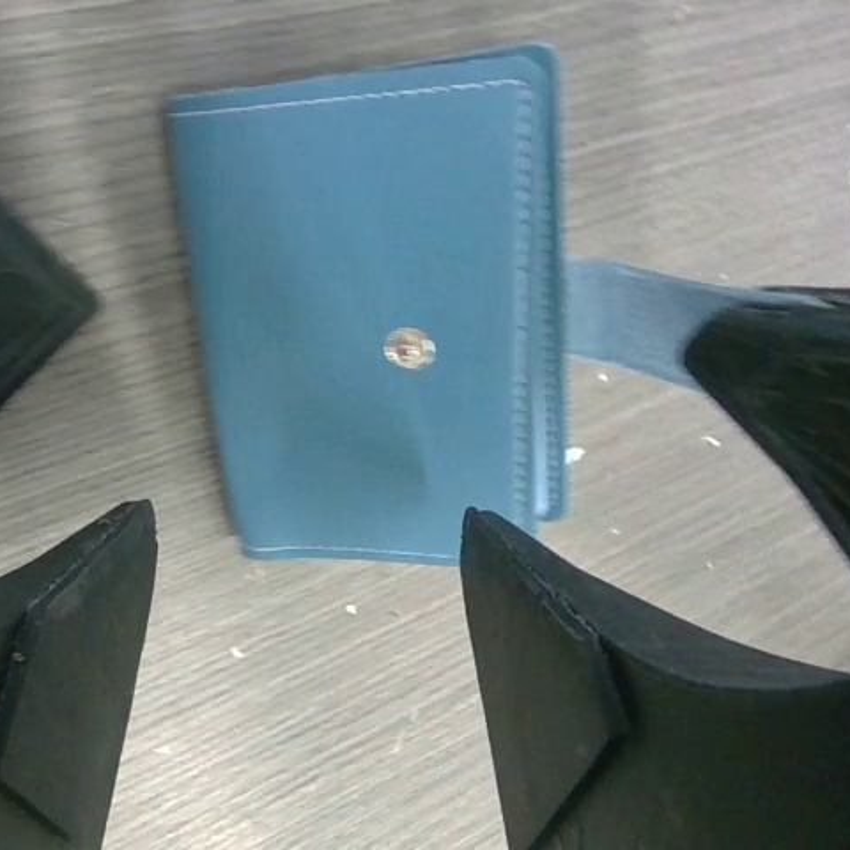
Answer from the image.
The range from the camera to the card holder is 14.8 cm.
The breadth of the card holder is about 7.5 cm.
